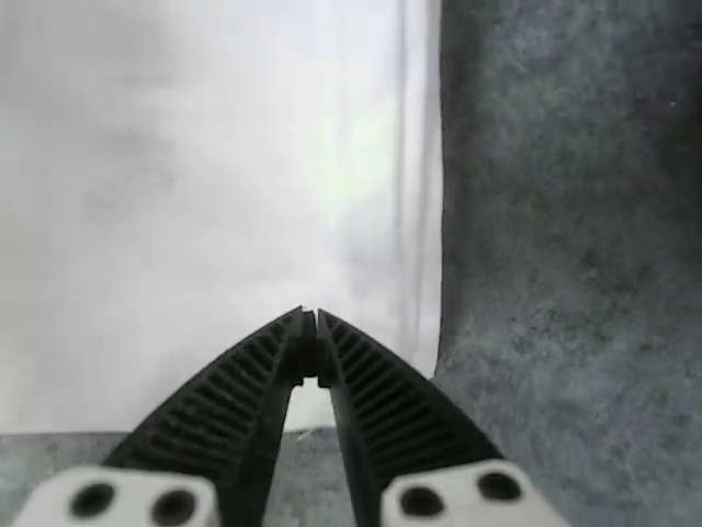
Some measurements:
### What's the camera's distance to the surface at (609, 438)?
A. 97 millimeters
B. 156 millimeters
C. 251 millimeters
B.

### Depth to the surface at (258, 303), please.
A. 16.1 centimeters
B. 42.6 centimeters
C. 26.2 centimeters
A.

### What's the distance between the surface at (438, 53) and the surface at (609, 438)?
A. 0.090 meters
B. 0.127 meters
B.

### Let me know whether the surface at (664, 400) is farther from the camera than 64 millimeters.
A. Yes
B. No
A.

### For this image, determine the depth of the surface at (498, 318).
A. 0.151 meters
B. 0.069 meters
A.

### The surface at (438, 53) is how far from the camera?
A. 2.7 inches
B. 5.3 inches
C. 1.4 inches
B.

